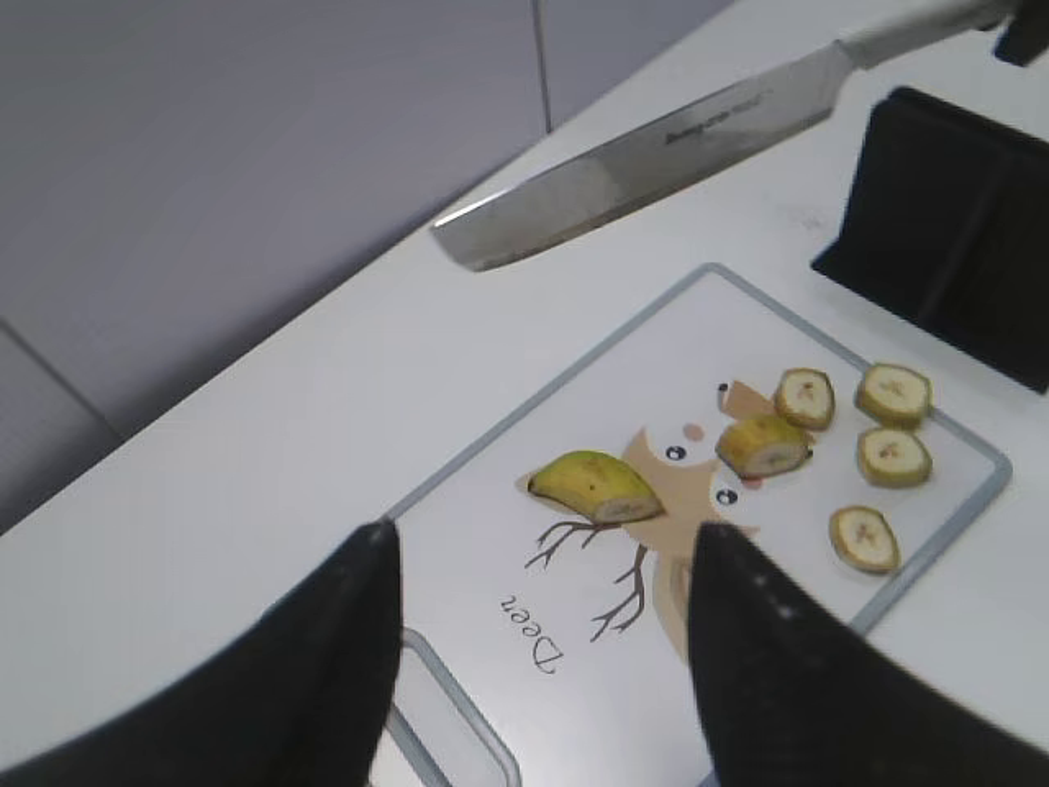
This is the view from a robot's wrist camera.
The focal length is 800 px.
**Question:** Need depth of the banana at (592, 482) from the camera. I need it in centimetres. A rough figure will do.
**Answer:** 44 cm

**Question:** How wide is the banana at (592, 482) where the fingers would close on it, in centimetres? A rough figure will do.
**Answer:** 4 cm

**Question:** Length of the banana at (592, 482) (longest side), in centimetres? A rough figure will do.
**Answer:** 7 cm

